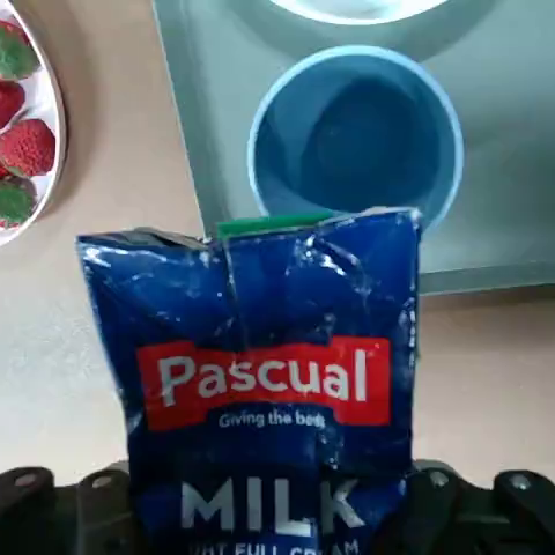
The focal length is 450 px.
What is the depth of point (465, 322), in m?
0.30
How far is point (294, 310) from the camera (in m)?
0.08
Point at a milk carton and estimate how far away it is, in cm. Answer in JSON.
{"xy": [261, 382], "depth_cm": 8.6}
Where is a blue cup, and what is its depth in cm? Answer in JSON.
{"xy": [354, 134], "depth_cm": 25.1}
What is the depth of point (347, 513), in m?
0.09
